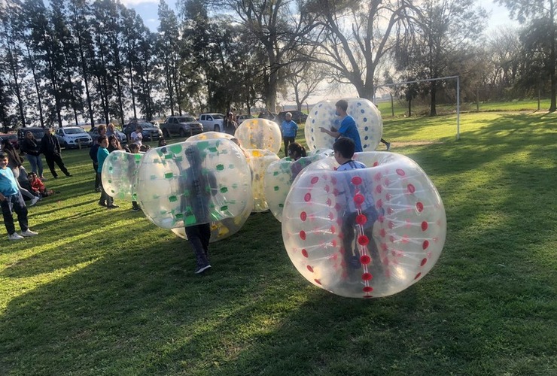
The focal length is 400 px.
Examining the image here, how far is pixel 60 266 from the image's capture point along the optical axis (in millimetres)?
5707

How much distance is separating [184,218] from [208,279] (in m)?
0.79

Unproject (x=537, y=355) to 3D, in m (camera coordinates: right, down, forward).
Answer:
(1.92, 1.24, 2.96)

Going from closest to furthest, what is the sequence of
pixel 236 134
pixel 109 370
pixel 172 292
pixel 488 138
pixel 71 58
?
pixel 109 370 < pixel 172 292 < pixel 236 134 < pixel 488 138 < pixel 71 58

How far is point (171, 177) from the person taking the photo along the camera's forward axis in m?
4.67

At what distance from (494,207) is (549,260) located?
2.17 meters

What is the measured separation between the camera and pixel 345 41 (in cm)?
2650

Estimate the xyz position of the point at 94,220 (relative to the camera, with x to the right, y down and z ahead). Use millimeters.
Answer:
(-3727, 663, 8094)

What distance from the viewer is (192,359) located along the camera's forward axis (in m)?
3.30

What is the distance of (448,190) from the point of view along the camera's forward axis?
25.7 ft

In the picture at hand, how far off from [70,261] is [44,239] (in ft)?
5.20

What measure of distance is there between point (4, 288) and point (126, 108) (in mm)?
44478

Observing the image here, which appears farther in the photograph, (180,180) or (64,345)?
(180,180)

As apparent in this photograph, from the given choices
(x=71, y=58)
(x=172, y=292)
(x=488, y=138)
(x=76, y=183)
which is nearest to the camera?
(x=172, y=292)

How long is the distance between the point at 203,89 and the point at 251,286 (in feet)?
136

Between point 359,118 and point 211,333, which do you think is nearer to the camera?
point 211,333

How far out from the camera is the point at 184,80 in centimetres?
4384

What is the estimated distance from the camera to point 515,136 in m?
15.4

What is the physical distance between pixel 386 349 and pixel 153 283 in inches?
113

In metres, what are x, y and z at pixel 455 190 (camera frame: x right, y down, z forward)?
(3.45, 0.05, 7.77)

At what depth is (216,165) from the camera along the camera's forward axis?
15.8 ft

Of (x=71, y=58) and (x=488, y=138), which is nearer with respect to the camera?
(x=488, y=138)

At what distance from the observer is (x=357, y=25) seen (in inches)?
1066
